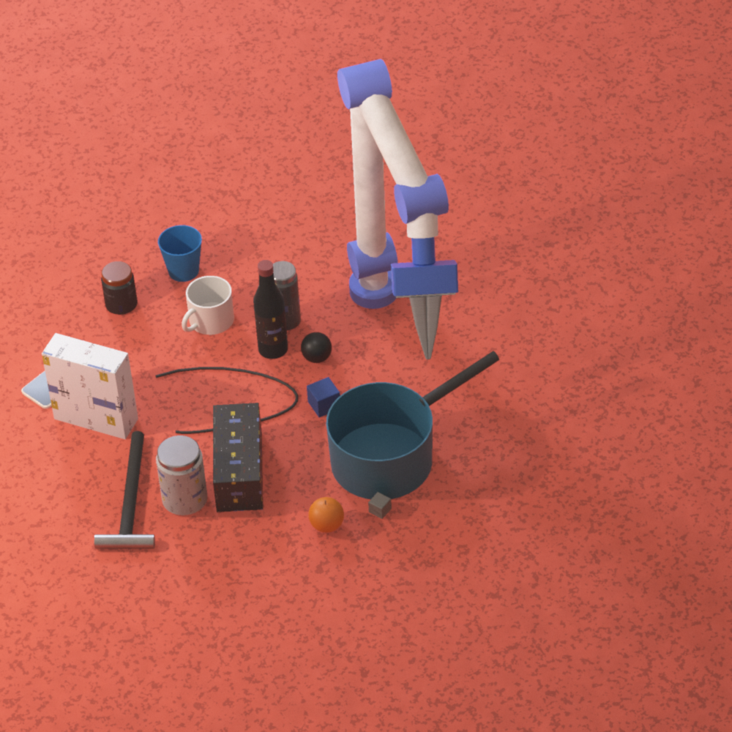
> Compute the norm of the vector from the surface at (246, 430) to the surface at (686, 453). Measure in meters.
0.84 m.
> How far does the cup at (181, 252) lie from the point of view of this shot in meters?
5.18 m.
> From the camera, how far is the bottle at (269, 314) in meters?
4.91 m.
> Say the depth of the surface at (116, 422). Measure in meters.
4.84 m.
